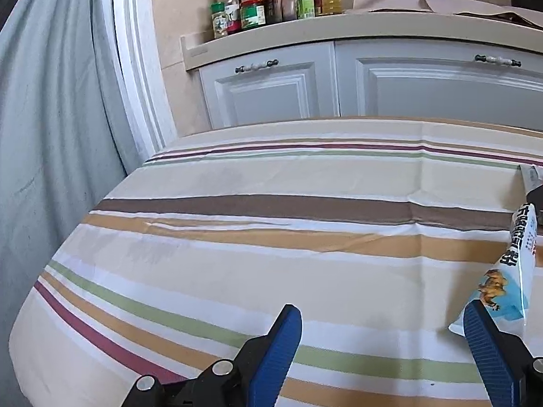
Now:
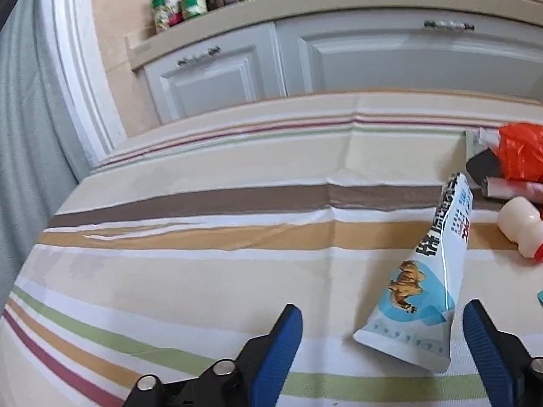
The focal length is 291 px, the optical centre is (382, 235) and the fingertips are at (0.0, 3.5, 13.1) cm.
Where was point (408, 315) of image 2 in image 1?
[494, 312]
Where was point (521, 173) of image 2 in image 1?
out of view
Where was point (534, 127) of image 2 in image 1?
out of view
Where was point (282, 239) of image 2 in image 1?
[372, 246]
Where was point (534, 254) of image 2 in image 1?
out of view
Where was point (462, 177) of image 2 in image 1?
[531, 206]
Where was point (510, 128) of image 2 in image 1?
out of view
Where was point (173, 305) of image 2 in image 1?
[261, 297]
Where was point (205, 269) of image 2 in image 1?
[297, 267]
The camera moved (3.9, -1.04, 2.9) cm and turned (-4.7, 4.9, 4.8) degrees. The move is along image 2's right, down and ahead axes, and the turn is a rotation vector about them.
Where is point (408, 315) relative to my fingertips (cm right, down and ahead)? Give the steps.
Match in image 1: (494, 312)
Lens distortion: too large to triangulate
Depth: about 12.4 cm
Right of the camera = (x - centre x) * depth / focal length = (408 - 382) * 12.4 / 291 = 1.1 cm
Down from the camera = (y - centre y) * depth / focal length = (315 - 235) * 12.4 / 291 = 3.4 cm
From the fingertips = (right, down, depth) - fingertips = (1.1, 3.4, 12.4) - (0.0, 3.5, 13.1) = (1.1, -0.1, -0.7) cm
Would the fingertips close on that exact spot? yes
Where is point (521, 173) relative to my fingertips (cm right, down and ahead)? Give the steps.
Match in image 1: out of view, so can't triangulate
Depth: about 17.7 cm
Right of the camera: about 9.4 cm
Down from the camera: about -4.2 cm
From the fingertips = (right, down, depth) - fingertips = (9.4, -4.2, 17.7) - (0.0, 3.5, 13.1) = (9.4, -7.7, 4.6) cm
Would the fingertips close on that exact spot? no
